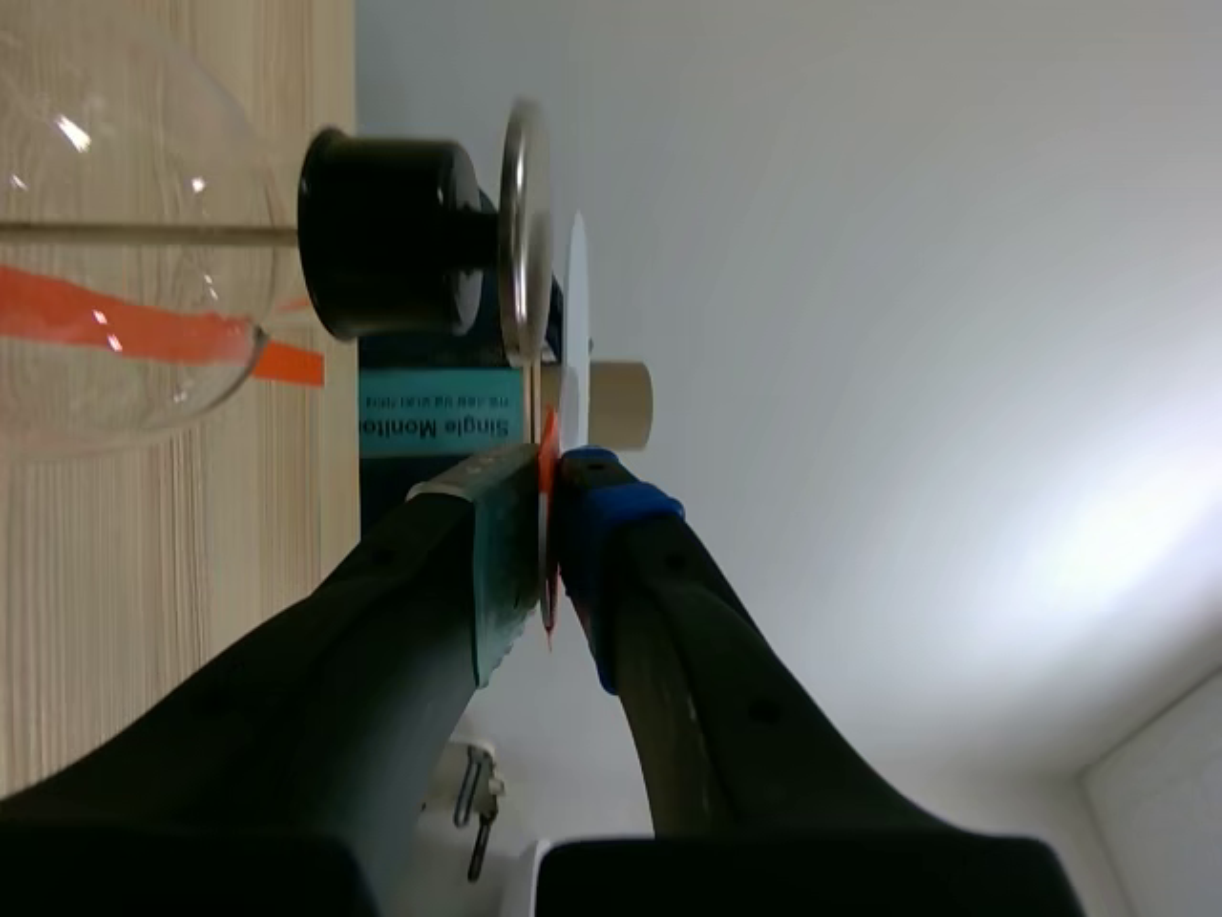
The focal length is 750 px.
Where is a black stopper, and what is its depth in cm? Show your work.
Location: (396, 239)
Edge pixels: (398, 140), (398, 331)
Span in pixels = 331 - 140 = 191 px
Physical span ≈ 3.4 cm
Distance from the camera = focal length · physical span / span in pixels = 750 · 3.4 / 191 = 13.4 cm
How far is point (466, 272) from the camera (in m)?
0.136
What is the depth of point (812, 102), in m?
0.836
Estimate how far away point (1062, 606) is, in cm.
160.7
